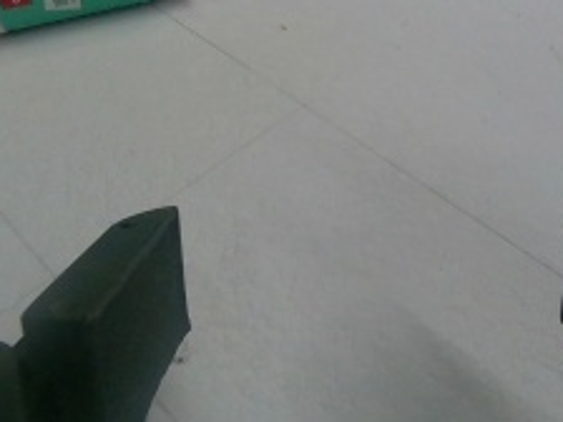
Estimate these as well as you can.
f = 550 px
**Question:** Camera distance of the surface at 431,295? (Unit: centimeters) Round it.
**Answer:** 14 centimeters

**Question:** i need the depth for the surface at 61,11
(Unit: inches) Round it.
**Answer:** 8 inches

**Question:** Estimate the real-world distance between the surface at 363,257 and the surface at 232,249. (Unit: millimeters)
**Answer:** 36 millimeters

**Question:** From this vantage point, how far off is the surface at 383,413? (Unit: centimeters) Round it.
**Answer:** 12 centimeters

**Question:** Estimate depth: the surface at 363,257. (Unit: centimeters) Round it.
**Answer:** 15 centimeters

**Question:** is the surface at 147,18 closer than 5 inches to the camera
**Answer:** no

